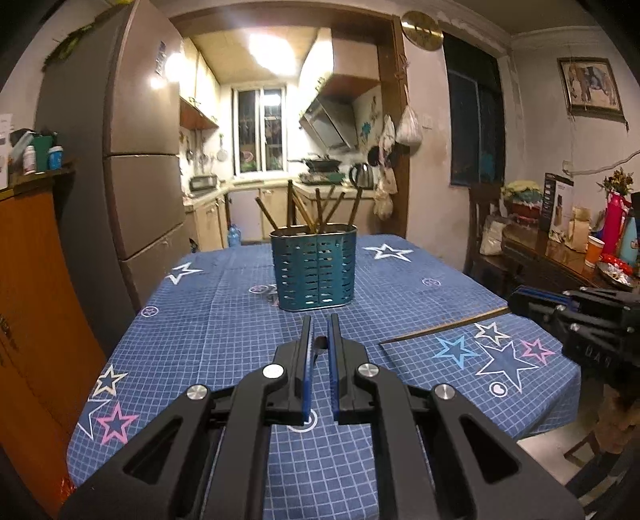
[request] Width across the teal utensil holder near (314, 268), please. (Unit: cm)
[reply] 14.6 cm
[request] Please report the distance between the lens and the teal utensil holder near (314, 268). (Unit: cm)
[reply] 42.7 cm
